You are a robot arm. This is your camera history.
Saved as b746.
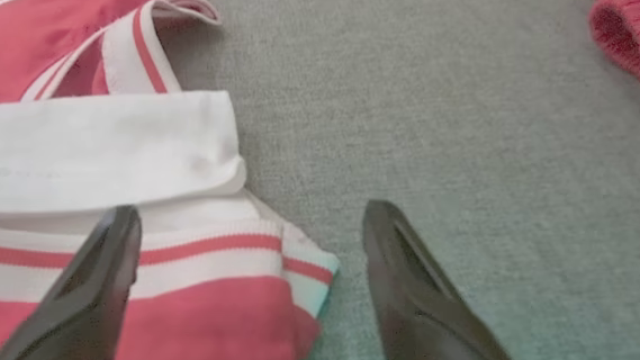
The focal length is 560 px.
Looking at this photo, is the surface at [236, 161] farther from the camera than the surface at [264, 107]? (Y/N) N
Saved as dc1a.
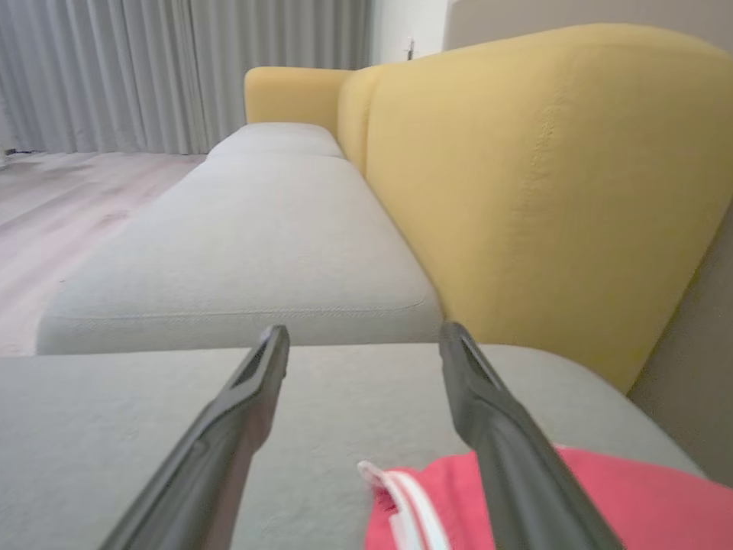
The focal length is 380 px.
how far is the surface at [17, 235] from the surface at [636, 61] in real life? Roughly 201.3 centimeters
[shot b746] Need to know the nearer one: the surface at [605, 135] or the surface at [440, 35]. The surface at [605, 135]
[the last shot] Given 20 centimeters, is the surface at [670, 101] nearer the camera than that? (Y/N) N
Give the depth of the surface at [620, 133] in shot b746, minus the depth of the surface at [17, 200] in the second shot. -173.0 centimeters
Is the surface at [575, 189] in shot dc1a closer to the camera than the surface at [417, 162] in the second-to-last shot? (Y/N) N
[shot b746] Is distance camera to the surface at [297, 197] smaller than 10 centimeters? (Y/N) N
